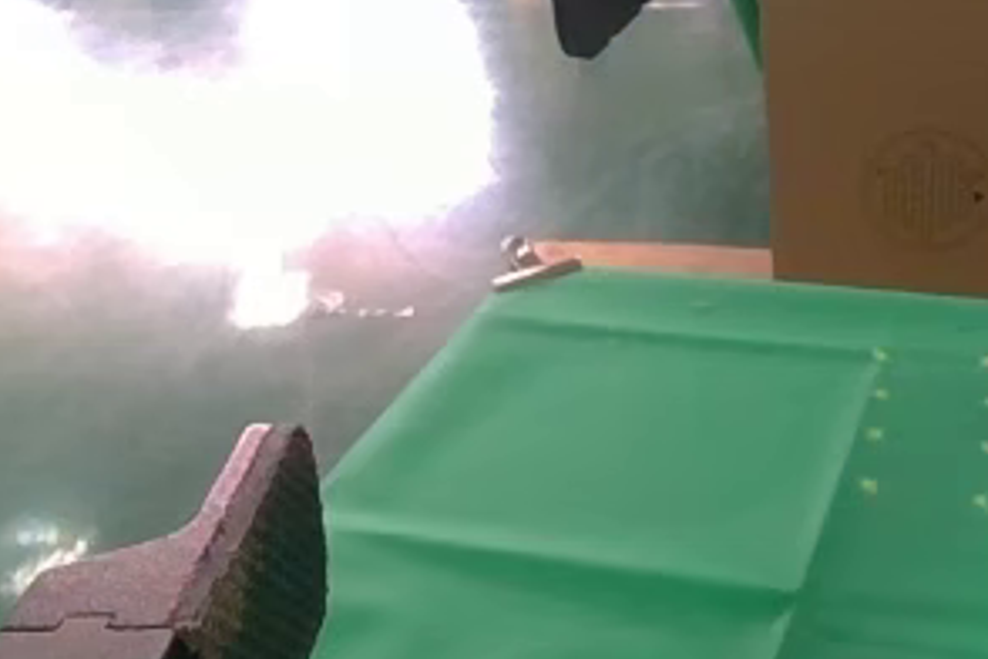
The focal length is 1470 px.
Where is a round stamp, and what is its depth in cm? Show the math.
Position in the image: (932, 186)
Endpoints: (930, 129), (930, 247)
Apparent size = 247 - 129 = 118 px
Actual size ≈ 13.8 cm
Distance from the camera = focal length * actual size / apparent size = 1470 * 13.8 / 118 = 171.9 cm
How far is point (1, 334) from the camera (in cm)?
240.3
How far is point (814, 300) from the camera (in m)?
1.089
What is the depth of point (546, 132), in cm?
297.3
